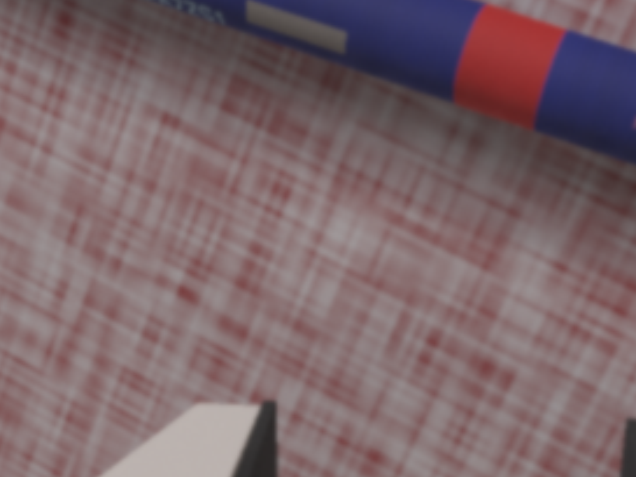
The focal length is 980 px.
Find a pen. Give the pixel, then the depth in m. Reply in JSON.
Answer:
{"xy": [350, 12], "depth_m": 0.089}

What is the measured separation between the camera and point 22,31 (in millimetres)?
114

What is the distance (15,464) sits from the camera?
5.07 inches

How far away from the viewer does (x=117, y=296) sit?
0.118 metres

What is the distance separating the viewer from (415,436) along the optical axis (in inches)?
4.26

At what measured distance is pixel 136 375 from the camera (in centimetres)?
11.9
